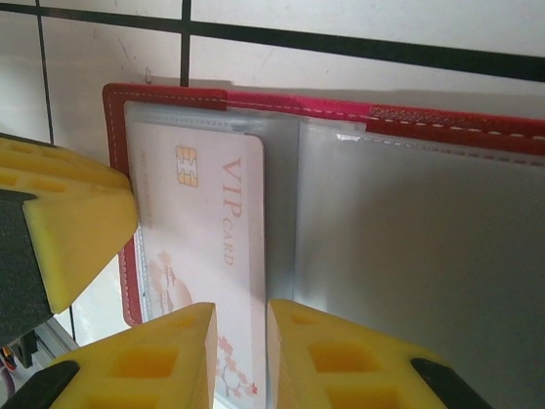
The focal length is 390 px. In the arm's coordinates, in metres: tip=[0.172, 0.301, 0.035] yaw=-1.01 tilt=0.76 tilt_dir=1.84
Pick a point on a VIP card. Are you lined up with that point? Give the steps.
VIP card: pixel (214, 233)
Spot straight below the gripper: (279, 295)
Gap right in the picture ~ -0.021 m
Gap up in the picture ~ 0.014 m
Picture right, in the arm's axes = (cos(yaw), sin(yaw)) = (cos(-1.01), sin(-1.01)) = (0.532, -0.847)
Picture up, in the arm's axes = (-sin(yaw), cos(yaw)) = (0.847, 0.532)
Move = gap right * picture right + gap up * picture up = -0.021 * (0.532, -0.847) + 0.014 * (0.847, 0.532) = (0.001, 0.025) m
Target = tip + move = (0.172, 0.301) + (0.001, 0.025) = (0.173, 0.326) m
Distance to move = sqrt(0.001**2 + 0.025**2) = 0.025 m
Lined up (within 0.02 m)? 0.025 >= 0.02, so no
